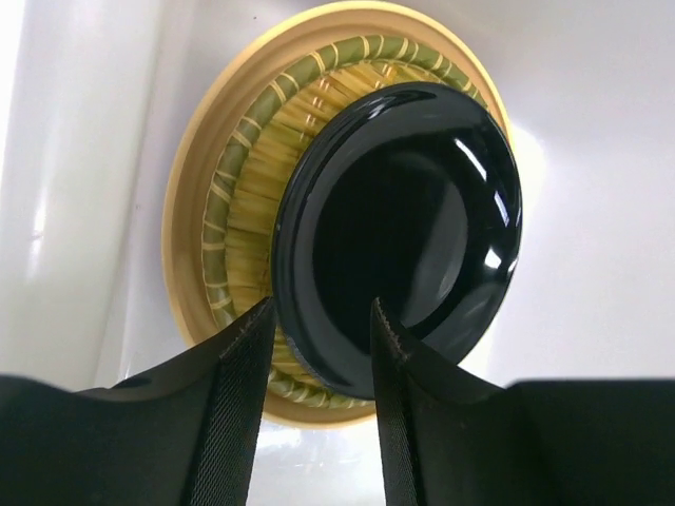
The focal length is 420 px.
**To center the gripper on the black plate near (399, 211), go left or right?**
right

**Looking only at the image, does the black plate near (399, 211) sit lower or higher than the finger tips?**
higher

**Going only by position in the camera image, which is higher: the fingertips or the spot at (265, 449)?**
the fingertips

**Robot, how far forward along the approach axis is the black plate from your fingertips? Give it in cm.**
5.3 cm

